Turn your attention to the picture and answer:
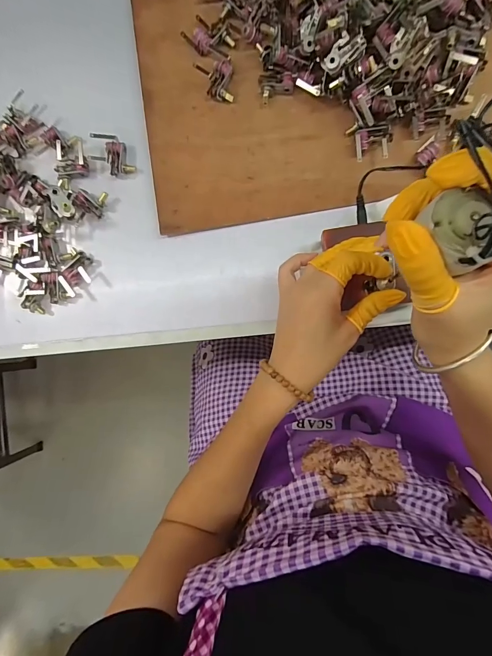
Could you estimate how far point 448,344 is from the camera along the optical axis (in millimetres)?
204

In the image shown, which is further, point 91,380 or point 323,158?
point 91,380

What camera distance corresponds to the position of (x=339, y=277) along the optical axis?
258 millimetres

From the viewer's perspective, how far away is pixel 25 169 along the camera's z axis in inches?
15.43

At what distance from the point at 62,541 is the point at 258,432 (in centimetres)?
148.0

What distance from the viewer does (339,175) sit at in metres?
0.341

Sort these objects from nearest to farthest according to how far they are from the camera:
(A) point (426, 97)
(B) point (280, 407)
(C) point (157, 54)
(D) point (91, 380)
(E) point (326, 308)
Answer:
(E) point (326, 308)
(B) point (280, 407)
(A) point (426, 97)
(C) point (157, 54)
(D) point (91, 380)

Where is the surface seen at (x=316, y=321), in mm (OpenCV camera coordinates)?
(54, -5, 264)

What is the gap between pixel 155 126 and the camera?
36.2 cm

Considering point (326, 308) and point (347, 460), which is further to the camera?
point (347, 460)

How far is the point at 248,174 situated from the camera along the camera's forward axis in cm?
35.4

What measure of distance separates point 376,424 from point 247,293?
0.231 m

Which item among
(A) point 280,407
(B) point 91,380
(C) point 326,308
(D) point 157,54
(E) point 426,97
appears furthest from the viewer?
(B) point 91,380

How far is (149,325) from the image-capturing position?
373 millimetres

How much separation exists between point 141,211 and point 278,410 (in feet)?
0.832

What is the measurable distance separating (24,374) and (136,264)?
1.095 metres

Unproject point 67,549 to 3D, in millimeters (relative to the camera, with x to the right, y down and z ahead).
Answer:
(-706, 877, 1361)

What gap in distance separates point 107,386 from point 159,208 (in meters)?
1.193

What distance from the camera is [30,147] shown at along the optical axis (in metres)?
0.384

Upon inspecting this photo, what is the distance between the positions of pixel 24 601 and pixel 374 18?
6.176ft

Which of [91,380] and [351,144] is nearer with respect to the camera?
[351,144]

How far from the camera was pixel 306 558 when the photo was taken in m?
0.204

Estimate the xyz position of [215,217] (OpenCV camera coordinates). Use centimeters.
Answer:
(-3.1, -11.4, 35.7)
